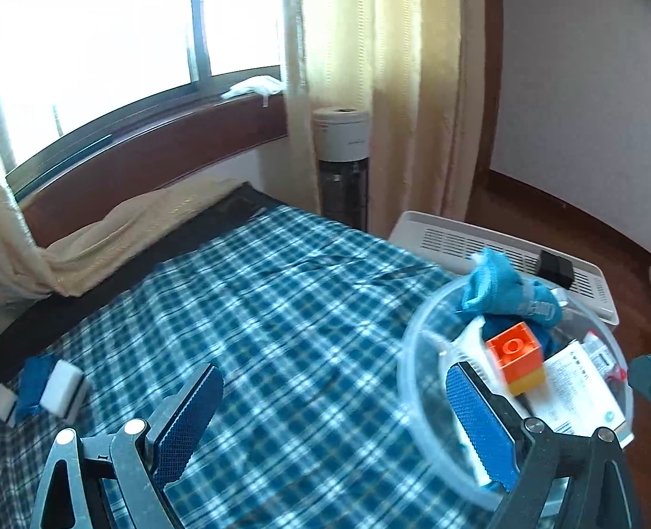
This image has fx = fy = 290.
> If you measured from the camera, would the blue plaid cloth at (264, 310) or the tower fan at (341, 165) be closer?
The blue plaid cloth is the nearer one.
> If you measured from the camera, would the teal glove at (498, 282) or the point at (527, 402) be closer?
The point at (527, 402) is the nearer one.
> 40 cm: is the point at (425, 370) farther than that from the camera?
no
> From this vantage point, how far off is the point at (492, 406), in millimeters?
Maybe 72 mm.
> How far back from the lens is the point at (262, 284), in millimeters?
Roughly 309 mm from the viewpoint.
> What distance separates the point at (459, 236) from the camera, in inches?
Roughly 22.7 in from the viewpoint.
